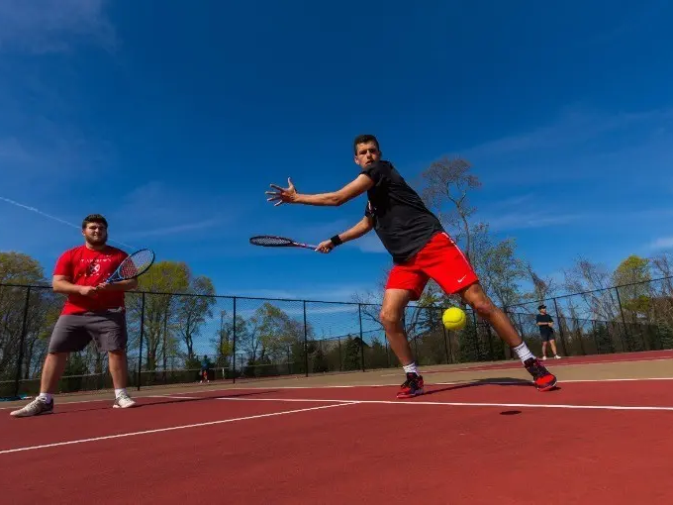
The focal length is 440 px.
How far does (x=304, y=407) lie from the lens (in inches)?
134

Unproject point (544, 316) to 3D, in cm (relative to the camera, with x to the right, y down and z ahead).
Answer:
(688, 211, 1403)

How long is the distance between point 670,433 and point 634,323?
2898 centimetres

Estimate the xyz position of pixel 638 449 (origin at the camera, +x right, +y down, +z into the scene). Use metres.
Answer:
(0.95, 0.62, 1.32)

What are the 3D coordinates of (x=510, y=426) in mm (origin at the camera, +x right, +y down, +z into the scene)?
(760, 759, 1868)

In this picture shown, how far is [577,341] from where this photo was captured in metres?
23.9

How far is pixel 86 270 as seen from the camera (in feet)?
15.4

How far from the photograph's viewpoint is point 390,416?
2.51m

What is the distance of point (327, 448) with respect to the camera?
1.80m

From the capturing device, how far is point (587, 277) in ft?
116

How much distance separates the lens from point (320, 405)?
343 cm

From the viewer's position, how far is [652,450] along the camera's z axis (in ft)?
4.25

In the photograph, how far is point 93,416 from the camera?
3.93 m

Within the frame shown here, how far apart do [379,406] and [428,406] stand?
0.38m

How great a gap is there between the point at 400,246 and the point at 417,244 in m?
0.16

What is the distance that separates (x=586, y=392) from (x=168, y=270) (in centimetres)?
3529

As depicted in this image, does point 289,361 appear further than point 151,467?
Yes

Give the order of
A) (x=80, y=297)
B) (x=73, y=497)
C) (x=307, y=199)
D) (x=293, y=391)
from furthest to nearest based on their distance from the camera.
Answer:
(x=293, y=391) > (x=80, y=297) > (x=307, y=199) > (x=73, y=497)

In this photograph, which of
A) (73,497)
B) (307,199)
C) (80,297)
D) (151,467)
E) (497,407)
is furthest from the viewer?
(80,297)

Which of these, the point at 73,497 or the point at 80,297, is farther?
the point at 80,297

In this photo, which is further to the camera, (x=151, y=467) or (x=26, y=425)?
(x=26, y=425)

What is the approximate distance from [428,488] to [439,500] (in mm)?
101

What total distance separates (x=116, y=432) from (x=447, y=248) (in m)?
2.64
